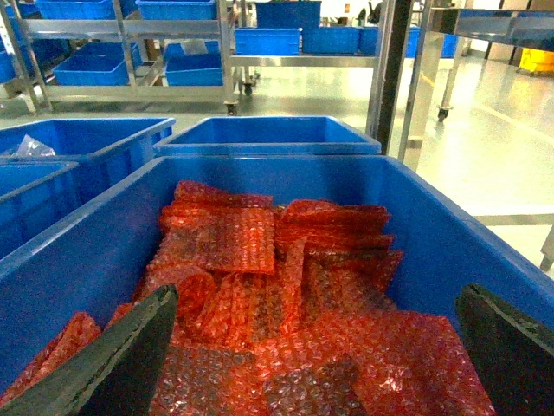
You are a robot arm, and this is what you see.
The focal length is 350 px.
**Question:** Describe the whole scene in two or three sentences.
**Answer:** A large blue bin holding crumpled red mesh material fills the foreground, with dark gripper fingers at the left and right edges. More blue bins sit behind it and to the left, and metal racks with blue containers stand in the background. The floor is pale and shiny, and the place looks like a warehouse or workroom.

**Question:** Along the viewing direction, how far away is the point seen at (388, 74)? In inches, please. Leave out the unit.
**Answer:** 28.5

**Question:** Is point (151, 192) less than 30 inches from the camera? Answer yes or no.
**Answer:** yes

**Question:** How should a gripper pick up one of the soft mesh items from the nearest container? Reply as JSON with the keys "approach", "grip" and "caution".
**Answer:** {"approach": "come down from above into the open top", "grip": "pinch a raised fold of a single item", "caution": "lift slowly so the mesh does not snag or drag its neighbours along"}

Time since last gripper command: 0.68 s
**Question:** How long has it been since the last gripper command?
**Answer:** It has been 0.68 s since the last gripper command.

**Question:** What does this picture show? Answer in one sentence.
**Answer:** It shows an open blue bin filled with red mesh bags or netting, seen from between two dark gripper fingers.

